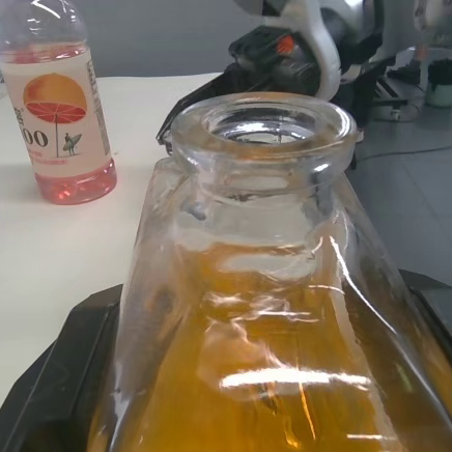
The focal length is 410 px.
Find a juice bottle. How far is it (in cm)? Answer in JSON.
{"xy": [36, 36], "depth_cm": 26.1}
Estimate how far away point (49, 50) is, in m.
0.265
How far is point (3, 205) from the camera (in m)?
0.322
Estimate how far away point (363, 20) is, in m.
0.266
